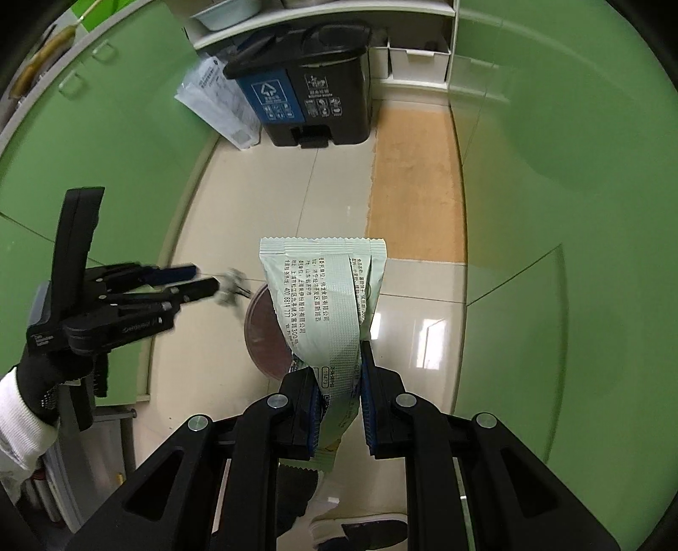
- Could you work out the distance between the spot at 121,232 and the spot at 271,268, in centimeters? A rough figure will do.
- 77 cm
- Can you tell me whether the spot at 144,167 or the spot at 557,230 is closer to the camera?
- the spot at 557,230
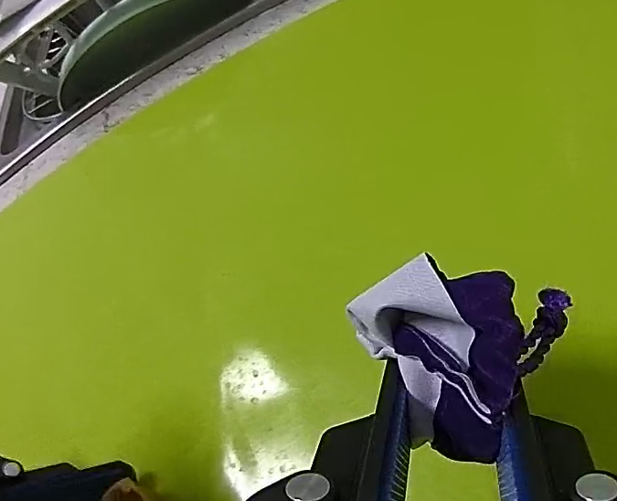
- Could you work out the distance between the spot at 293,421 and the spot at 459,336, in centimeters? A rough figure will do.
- 10 cm
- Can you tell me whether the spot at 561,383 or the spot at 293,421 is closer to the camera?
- the spot at 561,383
